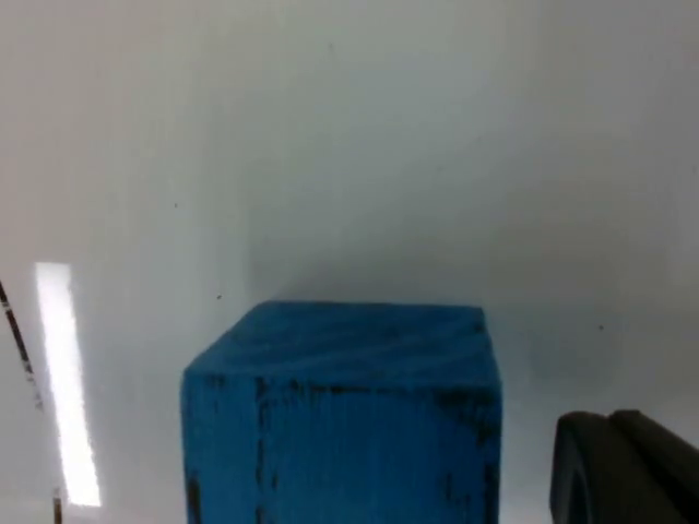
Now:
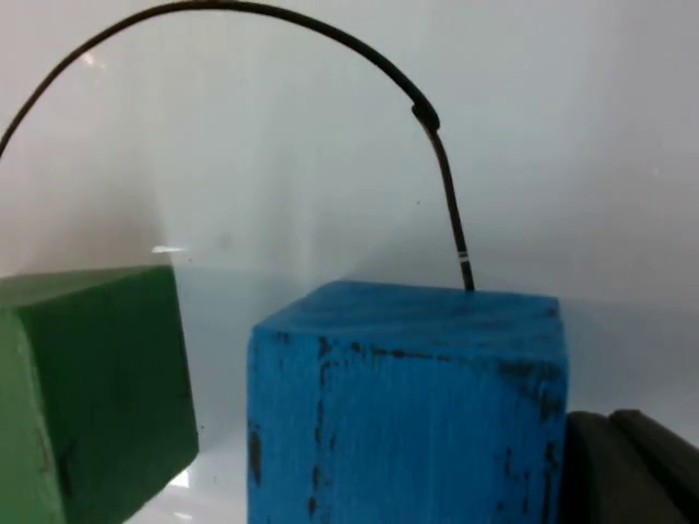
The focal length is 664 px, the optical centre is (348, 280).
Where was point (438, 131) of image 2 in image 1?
out of view
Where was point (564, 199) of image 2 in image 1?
[79, 250]
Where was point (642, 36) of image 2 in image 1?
[111, 108]
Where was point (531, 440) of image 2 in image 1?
moved
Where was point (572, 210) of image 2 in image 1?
[87, 259]
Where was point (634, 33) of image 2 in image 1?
[103, 106]
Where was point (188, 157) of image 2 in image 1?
out of view
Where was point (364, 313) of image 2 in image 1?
moved
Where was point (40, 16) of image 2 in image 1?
out of view
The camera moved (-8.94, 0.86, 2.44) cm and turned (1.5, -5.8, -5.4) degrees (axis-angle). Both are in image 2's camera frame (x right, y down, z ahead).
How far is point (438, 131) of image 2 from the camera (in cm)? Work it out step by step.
Same point in image 1: out of view, so can't triangulate
Depth ≈ 14.1 cm
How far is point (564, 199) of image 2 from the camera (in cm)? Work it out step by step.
Same point in image 1: (79, 250)
Lens distortion: small
Without the rotation = (79, 250) rotated by (-1.5, 5.8, 5.4) degrees = (158, 247)
Parallax in x = 158 - 564 = -406 px
Pixels from centre = 158 - 348 = -190 px
Depth = (focal length · move right - pixels from centre · move ahead) / parallax = (664 · (-8.94) - (-190) · 2.44) / (-406) = (-5936.16 - (-463.6)) / (-406) = -5472.56 / (-406) = 13.5 cm
